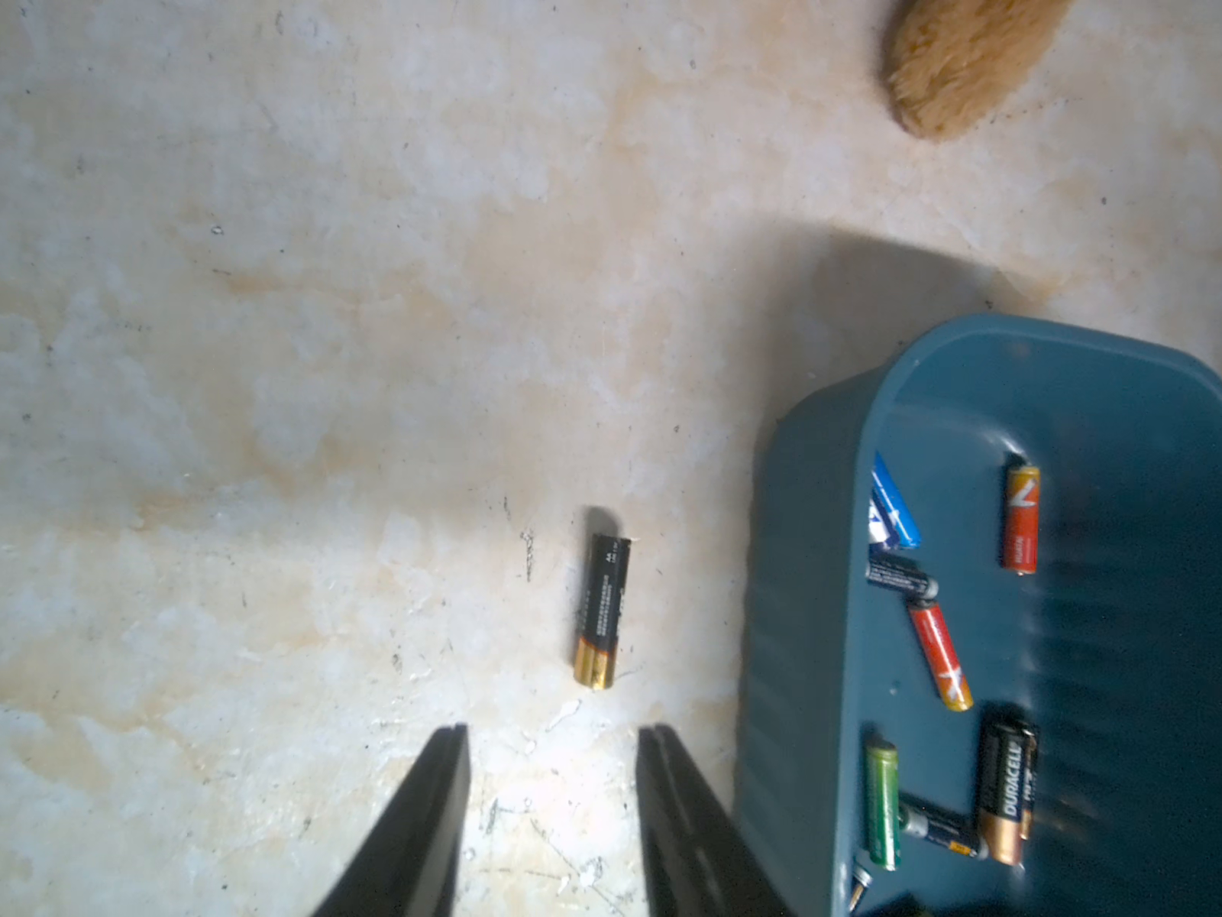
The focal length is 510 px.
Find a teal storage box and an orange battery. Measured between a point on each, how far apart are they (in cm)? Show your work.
Teal storage box: at (1126, 641), depth ≈ 20.1 cm
Orange battery: at (1024, 475), depth ≈ 22.0 cm
Offset in the image plane ≈ 6.5 cm
Depth offset = 22.0 − 20.1 = 1.9 cm
Total distance = √(offset in the image plane² + depth offset²) = √(6.5² + 1.9²) = 6.8 cm
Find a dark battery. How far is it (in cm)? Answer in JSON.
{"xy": [596, 654], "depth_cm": 17.4}
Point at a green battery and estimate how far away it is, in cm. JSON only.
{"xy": [882, 759], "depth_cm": 20.0}
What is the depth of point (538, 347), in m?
0.186
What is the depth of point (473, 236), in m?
0.183
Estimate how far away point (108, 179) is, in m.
0.160
